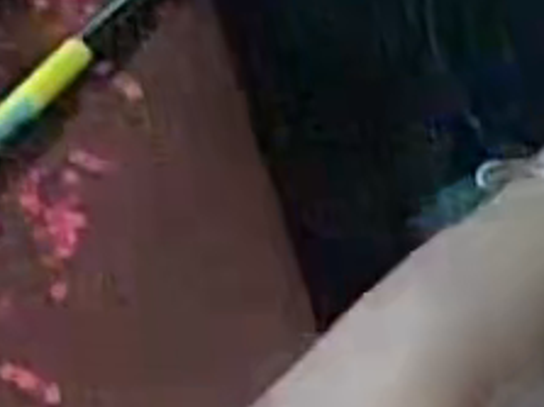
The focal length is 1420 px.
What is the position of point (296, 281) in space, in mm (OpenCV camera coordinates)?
(7, 23, 421)

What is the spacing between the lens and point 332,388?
0.837ft

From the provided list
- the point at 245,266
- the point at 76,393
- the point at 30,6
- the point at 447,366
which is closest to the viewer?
the point at 447,366

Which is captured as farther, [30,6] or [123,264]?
[30,6]

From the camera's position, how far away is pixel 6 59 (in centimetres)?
45.0

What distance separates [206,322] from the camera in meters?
0.400

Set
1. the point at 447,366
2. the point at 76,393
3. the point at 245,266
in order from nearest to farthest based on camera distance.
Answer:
1. the point at 447,366
2. the point at 76,393
3. the point at 245,266

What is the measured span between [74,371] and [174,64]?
0.120 metres

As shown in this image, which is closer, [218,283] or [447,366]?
[447,366]

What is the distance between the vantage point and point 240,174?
17.48 inches

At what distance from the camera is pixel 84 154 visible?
1.400 feet

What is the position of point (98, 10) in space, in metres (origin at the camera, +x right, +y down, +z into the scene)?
(-0.058, -0.064, 0.471)

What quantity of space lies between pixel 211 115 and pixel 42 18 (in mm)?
68

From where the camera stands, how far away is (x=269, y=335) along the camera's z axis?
0.401 m

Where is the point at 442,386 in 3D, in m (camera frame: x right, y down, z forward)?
(0.030, 0.033, 0.255)

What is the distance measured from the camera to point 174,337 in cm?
39.4

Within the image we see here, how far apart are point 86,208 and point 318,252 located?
0.073 m

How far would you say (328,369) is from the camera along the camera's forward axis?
260 mm

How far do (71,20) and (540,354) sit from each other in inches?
9.86

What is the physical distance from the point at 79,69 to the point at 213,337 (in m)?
0.099

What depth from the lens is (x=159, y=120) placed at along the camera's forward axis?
444 millimetres

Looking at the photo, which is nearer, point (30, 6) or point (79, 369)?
point (79, 369)

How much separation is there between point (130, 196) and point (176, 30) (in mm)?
69
